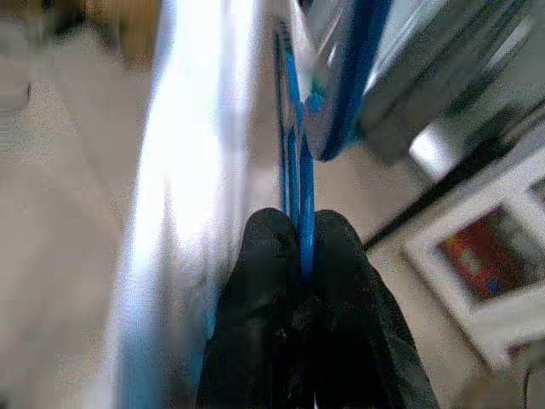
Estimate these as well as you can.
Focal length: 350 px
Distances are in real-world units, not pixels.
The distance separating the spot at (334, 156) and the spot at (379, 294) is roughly 2.8 cm.
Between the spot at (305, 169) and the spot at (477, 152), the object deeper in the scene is the spot at (477, 152).
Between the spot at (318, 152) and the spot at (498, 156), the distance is 43.9 cm.
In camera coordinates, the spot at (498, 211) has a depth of 103.8 cm.
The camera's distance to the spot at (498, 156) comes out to 41.2 cm.
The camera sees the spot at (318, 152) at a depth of 6.4 cm.
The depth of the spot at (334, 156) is 6.6 cm.
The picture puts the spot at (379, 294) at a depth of 6.6 cm.
